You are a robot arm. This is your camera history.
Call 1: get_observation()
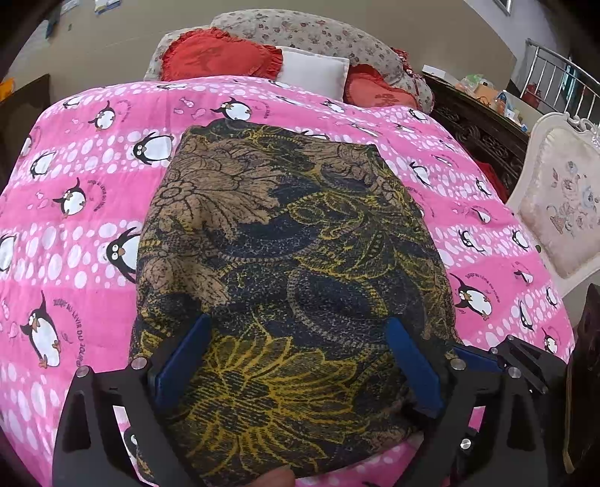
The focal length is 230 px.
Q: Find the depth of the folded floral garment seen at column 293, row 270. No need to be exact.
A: ~119 millimeters.
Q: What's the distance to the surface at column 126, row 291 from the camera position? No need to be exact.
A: ~121 millimeters.
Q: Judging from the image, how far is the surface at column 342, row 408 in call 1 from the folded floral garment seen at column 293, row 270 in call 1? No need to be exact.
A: ~73 millimeters.
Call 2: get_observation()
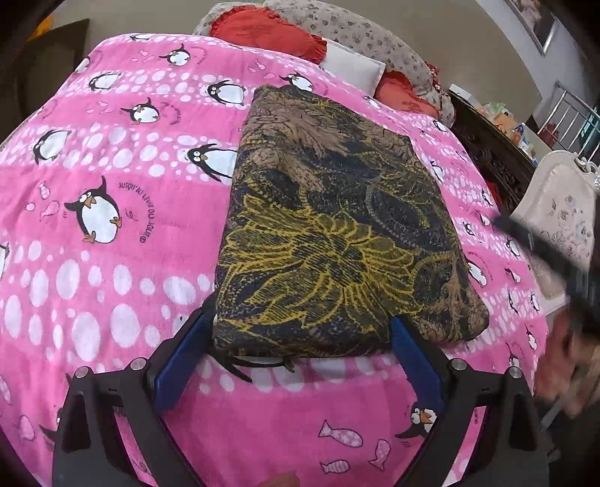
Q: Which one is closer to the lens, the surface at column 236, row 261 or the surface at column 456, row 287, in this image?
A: The surface at column 236, row 261.
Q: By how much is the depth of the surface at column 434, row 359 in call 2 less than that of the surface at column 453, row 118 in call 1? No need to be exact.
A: 853 millimeters.
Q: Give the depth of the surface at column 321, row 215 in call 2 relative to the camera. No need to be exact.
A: ~127 millimeters.
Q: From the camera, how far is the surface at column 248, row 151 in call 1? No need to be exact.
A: ~186 millimeters.
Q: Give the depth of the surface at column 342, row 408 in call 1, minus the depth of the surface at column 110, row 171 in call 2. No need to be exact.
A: -38 millimeters.
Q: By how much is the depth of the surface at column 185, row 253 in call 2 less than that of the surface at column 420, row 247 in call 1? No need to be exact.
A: 33 millimeters.
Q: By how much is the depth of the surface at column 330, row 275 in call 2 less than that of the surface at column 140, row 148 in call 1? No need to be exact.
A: 92 millimeters.
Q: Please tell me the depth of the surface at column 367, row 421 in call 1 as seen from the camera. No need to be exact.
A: ~84 millimeters.
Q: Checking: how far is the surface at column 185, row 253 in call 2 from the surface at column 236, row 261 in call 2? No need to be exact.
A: ~44 millimeters.
